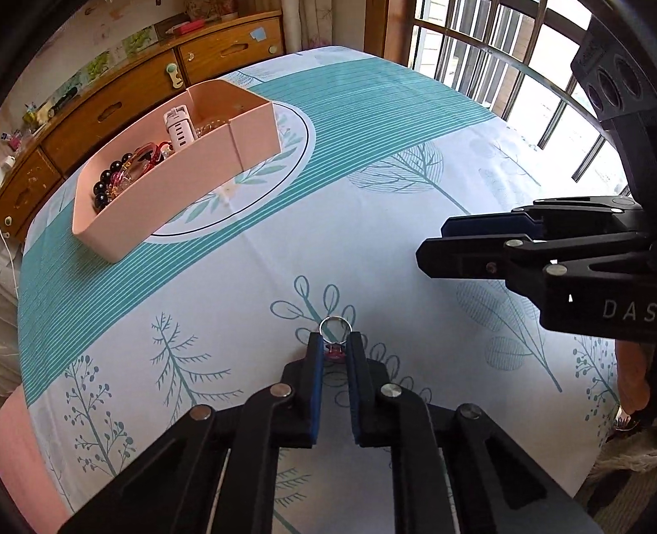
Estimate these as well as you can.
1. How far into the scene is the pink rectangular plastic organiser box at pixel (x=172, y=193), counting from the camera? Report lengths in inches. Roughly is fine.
6 in from the camera.
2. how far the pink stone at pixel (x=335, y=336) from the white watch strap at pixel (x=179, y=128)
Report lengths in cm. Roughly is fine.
Estimated: 18 cm.
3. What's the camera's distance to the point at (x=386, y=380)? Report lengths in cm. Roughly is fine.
About 9 cm from the camera.
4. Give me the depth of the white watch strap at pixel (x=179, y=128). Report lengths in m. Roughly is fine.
Estimated at 0.15 m.
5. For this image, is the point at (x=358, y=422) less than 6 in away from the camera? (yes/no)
Yes
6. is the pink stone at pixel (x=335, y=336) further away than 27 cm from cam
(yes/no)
No
